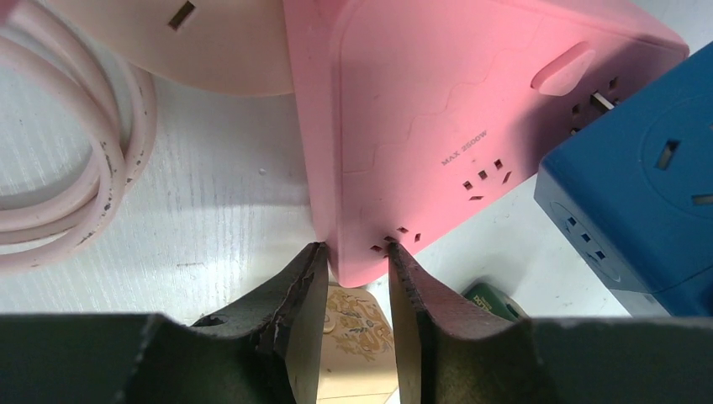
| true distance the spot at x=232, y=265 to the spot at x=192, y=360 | 133 millimeters. |
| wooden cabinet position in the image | Wooden cabinet not found. |
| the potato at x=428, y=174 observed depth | No potato visible. |
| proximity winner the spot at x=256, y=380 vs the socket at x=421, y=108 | The spot at x=256, y=380. |
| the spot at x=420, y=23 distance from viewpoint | 81 millimeters. |
